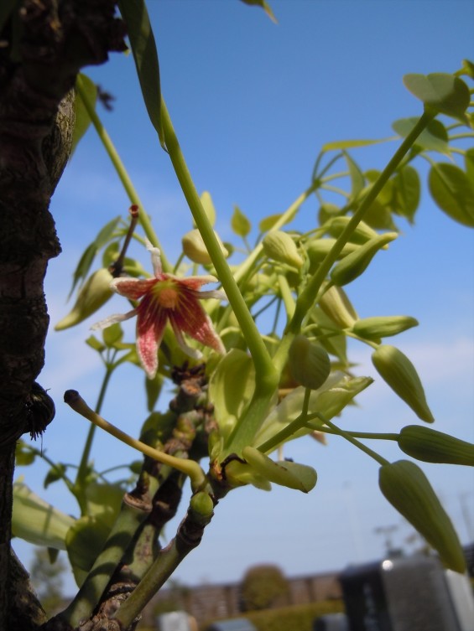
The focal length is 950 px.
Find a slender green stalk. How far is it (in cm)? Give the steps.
Location: (216, 255)
Opposite edges: (164, 101), (267, 375)
Size in the image = √((267 - 164)² + (375 - 101)²) = 293 px
Real size ≈ 4.8 cm
Depth = focal length × real size / size in the image = 950 × 4.8 / 293 = 15.6 cm
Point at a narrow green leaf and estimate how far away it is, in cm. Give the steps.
Location: (82, 111)
Opposite edges: (71, 154), (88, 77)
Size in the image = √((88 - 71)² + (154 - 77)²) = 79 px
Real size ≈ 1.6 cm
Depth = focal length × real size / size in the image = 950 × 1.6 / 79 = 19.2 cm
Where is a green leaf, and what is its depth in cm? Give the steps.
Location: (231, 388)
Opposite edges: (222, 434), (239, 350)
Size in the image = √((239 - 222)² + (434 - 350)²) = 86 px
Real size ≈ 1.7 cm
Depth = focal length × real size / size in the image = 950 × 1.7 / 86 = 18.8 cm
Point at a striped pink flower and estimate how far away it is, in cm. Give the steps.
Location: (166, 310)
Opposite edges: (111, 283), (223, 345)
Size in the image = √((223 - 111)² + (345 - 283)²) = 128 px
Real size ≈ 2.6 cm
Depth = focal length × real size / size in the image = 950 × 2.6 / 128 = 19.3 cm
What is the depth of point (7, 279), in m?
0.132
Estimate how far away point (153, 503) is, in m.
0.180
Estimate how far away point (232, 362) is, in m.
0.185
